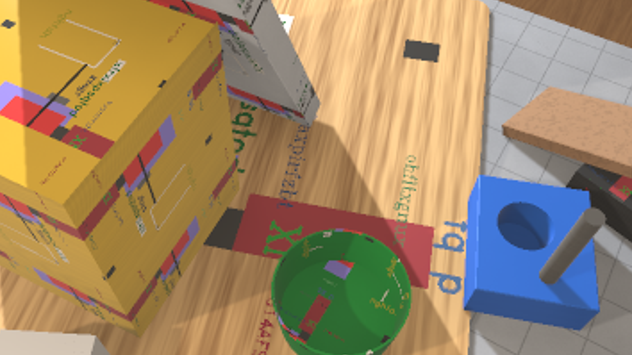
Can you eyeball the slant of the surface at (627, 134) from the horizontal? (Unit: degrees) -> roughly 23°
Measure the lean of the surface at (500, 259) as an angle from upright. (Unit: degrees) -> roughly 90°
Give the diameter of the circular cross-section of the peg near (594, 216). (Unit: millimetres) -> roughly 8 mm
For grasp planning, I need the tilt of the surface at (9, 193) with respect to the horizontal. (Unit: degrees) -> roughly 90°
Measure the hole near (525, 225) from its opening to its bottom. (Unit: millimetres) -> roughly 19 mm
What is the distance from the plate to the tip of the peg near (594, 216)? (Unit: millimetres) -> roughly 48 mm
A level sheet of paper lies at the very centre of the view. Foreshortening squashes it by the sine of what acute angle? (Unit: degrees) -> roughly 55°
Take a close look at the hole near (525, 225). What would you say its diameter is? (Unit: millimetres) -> roughly 25 mm
